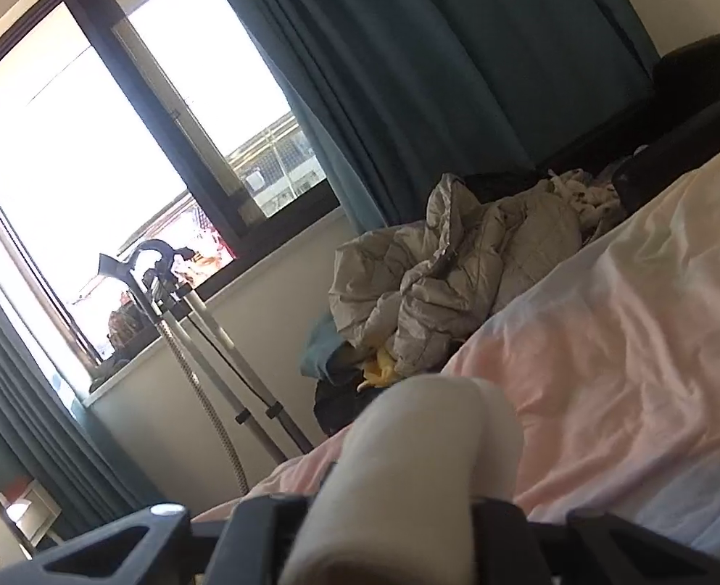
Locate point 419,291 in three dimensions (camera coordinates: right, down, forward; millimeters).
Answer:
(137, -4, 1252)

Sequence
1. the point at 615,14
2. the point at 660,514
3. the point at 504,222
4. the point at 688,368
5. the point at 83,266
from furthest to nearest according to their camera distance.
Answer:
1. the point at 83,266
2. the point at 615,14
3. the point at 504,222
4. the point at 688,368
5. the point at 660,514

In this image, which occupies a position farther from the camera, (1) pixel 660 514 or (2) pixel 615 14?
(2) pixel 615 14

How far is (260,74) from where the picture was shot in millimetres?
1798

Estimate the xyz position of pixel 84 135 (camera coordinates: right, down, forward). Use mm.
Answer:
(-1053, -623, 1832)

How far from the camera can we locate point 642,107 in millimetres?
1597

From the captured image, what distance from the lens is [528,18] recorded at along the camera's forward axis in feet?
5.20

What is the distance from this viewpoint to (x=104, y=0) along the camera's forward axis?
1.71 meters

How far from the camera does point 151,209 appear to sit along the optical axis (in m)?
1.90

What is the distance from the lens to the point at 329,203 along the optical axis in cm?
179.5

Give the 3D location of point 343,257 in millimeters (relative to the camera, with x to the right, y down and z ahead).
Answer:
(-46, -95, 1474)

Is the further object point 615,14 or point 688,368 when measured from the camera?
point 615,14

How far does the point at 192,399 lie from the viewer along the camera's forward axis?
182.4 centimetres

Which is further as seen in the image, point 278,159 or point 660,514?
point 278,159

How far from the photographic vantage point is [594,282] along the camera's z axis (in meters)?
0.61

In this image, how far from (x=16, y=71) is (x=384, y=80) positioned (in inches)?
59.61

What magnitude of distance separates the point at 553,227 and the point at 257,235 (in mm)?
1030

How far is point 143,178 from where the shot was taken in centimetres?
187.6

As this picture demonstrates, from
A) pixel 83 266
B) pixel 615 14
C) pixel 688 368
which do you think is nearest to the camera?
pixel 688 368

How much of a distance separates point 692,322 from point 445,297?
0.78 meters

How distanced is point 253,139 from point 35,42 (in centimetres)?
107.1

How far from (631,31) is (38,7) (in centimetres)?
224.8

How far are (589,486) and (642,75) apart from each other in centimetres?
176.7
